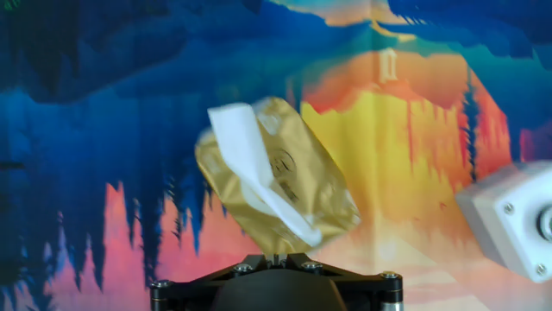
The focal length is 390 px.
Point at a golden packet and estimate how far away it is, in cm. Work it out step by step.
Pixel: (302, 199)
Edges: (226, 207), (320, 142)
Size in the image = √((320 − 226)² + (207 − 142)²) = 114 px
True size ≈ 9.6 cm
Distance = focal length × true size ÷ size in the image = 390 × 9.6 ÷ 114 = 32.8 cm
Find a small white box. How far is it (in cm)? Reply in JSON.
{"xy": [504, 203], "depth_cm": 29.8}
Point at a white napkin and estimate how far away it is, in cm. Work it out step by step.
Pixel: (233, 117)
Edges: (222, 106), (291, 231)
Size in the image = √((291 − 222)² + (231 − 106)²) = 143 px
True size ≈ 10.6 cm
Distance = focal length × true size ÷ size in the image = 390 × 10.6 ÷ 143 = 28.9 cm
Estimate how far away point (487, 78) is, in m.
0.368
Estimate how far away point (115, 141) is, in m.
0.369
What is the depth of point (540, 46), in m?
0.368
